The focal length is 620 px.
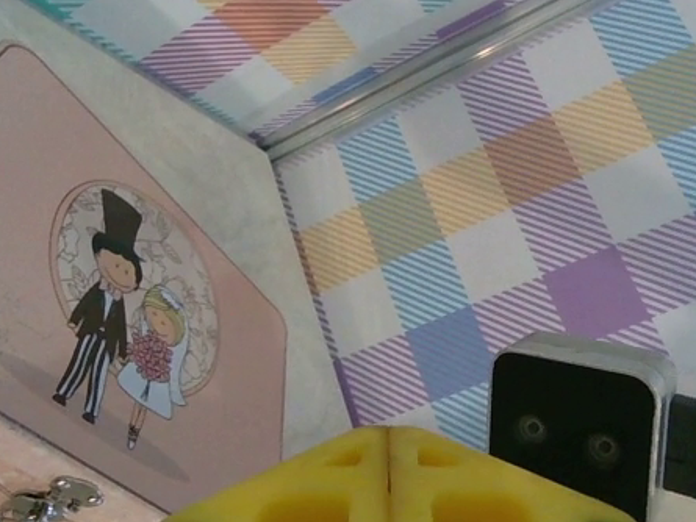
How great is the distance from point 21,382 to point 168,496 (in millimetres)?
82

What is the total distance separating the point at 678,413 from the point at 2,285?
0.231 metres

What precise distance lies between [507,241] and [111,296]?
1.704 feet

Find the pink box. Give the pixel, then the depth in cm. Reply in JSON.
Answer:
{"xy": [49, 291], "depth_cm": 25.7}

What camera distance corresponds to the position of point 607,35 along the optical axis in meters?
0.701

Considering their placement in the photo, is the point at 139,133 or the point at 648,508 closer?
the point at 648,508

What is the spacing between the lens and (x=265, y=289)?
2.063 ft

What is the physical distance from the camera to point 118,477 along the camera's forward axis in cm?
25.2

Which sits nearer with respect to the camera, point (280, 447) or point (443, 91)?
point (280, 447)

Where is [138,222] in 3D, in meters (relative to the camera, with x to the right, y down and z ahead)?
(-0.111, -0.021, 0.331)

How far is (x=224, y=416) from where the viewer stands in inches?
13.06

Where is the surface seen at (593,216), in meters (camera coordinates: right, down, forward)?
(0.279, -0.051, 0.680)

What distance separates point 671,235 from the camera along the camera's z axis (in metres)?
0.645

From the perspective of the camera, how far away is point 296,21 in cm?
63.2

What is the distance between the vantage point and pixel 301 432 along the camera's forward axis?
575 millimetres

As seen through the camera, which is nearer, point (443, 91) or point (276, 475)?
point (276, 475)

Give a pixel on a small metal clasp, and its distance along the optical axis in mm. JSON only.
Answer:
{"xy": [49, 497], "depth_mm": 242}

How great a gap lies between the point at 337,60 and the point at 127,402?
1.788ft

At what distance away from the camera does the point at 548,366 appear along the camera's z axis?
15.5cm
